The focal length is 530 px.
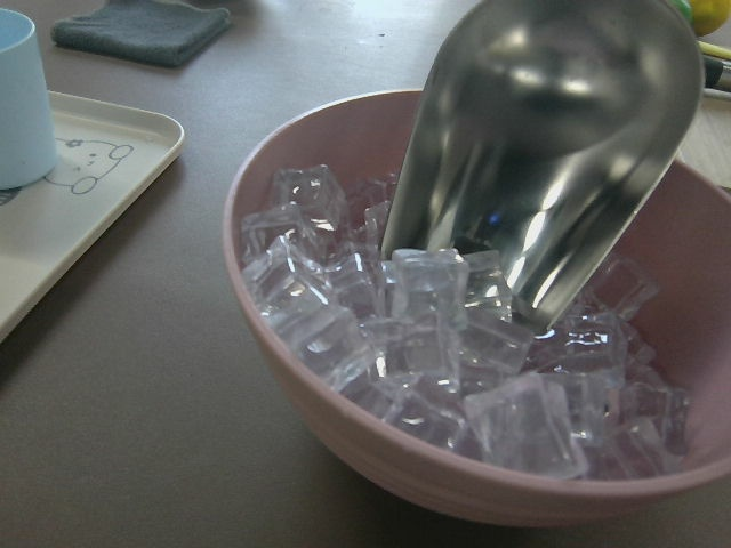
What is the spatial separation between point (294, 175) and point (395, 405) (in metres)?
0.110

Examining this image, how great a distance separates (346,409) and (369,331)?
4.8 centimetres

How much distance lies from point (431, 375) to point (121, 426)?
0.451 feet

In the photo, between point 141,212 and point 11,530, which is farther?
point 141,212

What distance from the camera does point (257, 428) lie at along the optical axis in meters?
0.228

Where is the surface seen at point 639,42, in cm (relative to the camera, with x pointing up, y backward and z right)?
(8.2, -18.5, 9.5)

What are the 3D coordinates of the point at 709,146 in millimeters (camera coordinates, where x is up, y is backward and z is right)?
(104, -421, 274)

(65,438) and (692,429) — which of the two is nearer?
(692,429)

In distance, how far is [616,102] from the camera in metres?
0.190

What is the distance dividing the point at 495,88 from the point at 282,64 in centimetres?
34.1

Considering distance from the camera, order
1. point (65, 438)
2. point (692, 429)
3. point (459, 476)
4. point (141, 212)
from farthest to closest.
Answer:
point (141, 212), point (65, 438), point (692, 429), point (459, 476)

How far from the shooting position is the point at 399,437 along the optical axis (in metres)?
0.125

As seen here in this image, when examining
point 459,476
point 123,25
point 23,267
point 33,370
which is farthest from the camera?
point 123,25

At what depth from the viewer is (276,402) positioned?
23.9cm

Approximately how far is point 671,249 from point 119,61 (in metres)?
0.454

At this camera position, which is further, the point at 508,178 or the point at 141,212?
the point at 141,212

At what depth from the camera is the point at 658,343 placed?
0.752 feet

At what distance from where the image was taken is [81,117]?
0.385 metres

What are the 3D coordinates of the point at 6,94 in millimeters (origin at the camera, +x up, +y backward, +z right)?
(98, -283, -193)

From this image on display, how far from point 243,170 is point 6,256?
169mm

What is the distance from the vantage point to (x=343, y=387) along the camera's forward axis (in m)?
0.164

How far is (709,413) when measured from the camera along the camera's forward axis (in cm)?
18.7

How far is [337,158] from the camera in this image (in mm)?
243
